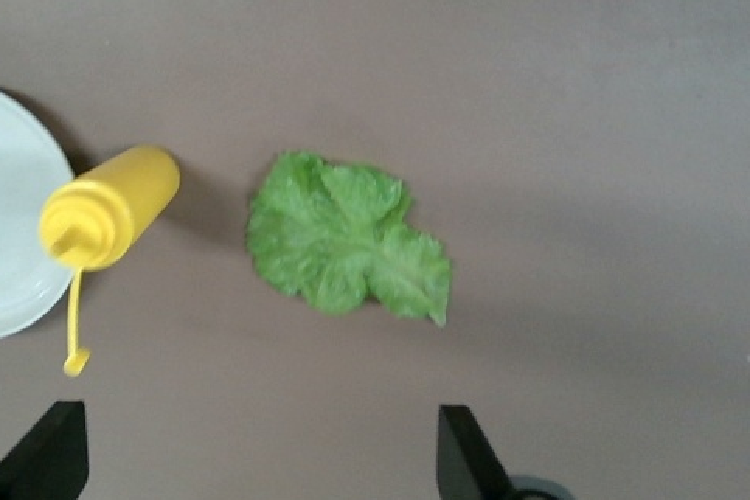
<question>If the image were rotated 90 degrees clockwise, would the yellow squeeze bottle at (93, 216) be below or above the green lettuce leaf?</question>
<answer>above</answer>
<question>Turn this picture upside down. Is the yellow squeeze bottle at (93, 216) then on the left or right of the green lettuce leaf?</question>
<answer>right</answer>
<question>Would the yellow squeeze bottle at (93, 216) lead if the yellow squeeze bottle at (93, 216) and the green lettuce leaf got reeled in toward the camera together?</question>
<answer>yes</answer>
